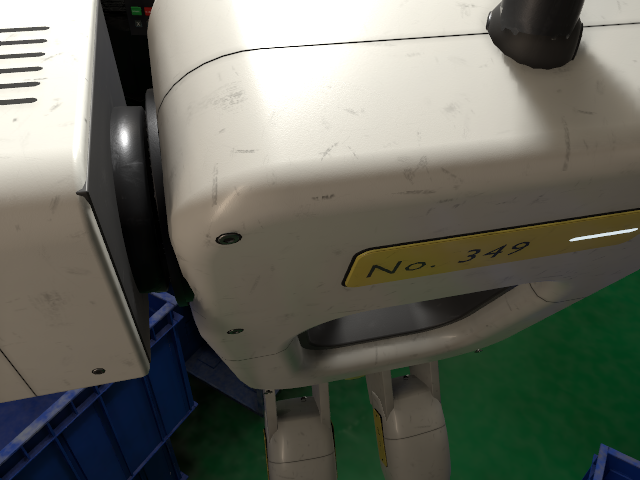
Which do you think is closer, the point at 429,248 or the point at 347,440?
the point at 429,248

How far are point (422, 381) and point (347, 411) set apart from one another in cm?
91.0

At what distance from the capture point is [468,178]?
0.250 metres

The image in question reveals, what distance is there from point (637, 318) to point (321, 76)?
220.8cm

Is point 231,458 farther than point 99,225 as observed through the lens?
Yes

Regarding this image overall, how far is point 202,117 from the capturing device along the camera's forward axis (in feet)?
0.819

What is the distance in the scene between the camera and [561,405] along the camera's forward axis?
175.8 cm

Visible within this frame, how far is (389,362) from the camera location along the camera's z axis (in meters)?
0.649

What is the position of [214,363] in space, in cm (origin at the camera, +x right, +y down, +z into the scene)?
(-36.0, 42.2, 182.4)

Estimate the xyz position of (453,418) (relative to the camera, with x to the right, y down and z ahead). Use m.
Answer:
(0.428, 0.572, 1.712)

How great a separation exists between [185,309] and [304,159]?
1558 mm

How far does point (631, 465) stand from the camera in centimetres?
127.0

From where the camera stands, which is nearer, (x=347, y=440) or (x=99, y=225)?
(x=99, y=225)

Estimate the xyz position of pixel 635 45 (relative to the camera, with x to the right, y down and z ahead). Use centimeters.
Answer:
(17.3, -10.7, 29.3)

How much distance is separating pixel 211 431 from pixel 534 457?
99.0 cm

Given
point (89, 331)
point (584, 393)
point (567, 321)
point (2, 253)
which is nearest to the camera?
point (2, 253)

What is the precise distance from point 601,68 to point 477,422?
1612 millimetres

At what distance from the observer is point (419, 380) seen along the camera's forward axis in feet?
2.886

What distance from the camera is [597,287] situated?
505mm

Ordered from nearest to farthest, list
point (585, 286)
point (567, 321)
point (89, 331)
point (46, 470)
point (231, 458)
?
point (89, 331) → point (585, 286) → point (46, 470) → point (231, 458) → point (567, 321)

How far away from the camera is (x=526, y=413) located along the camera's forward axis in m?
1.732

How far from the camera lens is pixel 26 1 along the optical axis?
29.4 cm

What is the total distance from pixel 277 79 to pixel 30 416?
4.294ft
